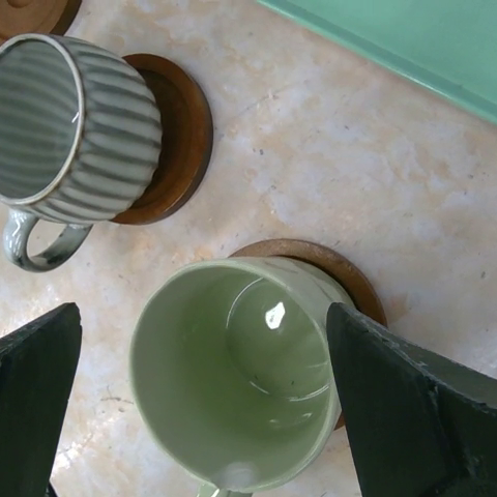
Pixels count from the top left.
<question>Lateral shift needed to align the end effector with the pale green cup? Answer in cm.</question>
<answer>Right 1.6 cm.</answer>
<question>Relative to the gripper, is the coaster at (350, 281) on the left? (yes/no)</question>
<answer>No.</answer>
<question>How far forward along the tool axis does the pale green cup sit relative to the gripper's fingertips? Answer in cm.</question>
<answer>2.5 cm.</answer>
